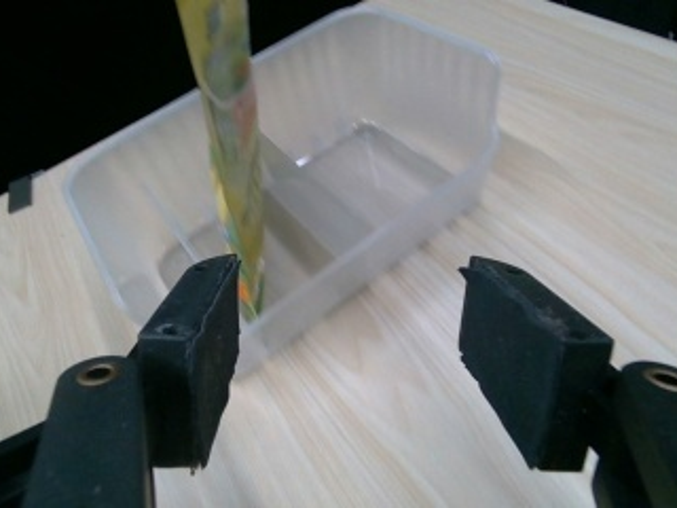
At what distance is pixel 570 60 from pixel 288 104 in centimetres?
24.3

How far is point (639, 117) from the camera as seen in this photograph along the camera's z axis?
343mm

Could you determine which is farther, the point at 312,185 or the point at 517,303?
the point at 312,185

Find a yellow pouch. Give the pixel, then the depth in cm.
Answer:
(231,136), 18.6 cm

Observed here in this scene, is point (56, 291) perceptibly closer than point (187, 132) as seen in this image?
No

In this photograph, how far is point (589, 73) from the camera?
38.2 centimetres

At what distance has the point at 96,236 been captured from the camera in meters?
0.25

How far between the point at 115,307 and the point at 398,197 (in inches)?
8.45

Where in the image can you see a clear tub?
(430, 128)

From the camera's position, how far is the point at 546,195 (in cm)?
31.4

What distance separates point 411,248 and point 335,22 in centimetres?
16.7

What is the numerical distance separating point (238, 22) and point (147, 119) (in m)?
0.13

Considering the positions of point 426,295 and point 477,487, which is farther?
point 426,295

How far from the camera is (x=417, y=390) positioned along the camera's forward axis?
0.815 ft

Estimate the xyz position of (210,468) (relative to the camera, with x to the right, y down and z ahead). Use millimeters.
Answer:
(-68, 114, 239)

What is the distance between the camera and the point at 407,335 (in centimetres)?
26.8

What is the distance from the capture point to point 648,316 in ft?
0.83

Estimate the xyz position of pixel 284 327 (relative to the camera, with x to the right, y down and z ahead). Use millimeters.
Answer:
(-30, 40, 253)

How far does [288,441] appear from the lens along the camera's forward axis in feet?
0.79
